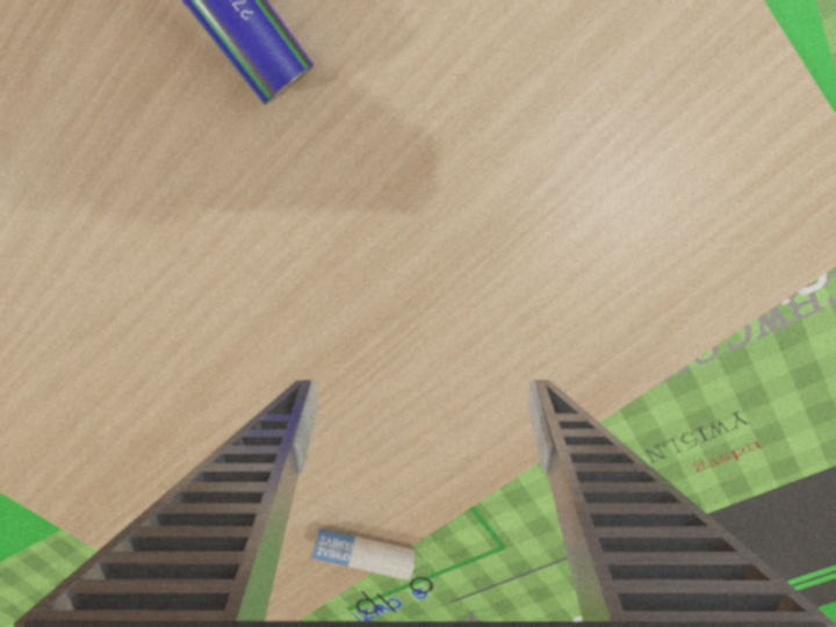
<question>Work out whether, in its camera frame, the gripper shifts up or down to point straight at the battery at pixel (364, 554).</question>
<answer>down</answer>
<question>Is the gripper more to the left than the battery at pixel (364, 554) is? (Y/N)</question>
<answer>N</answer>
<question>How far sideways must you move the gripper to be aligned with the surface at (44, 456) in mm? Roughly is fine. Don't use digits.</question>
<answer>left one hundred eighty-two millimetres</answer>
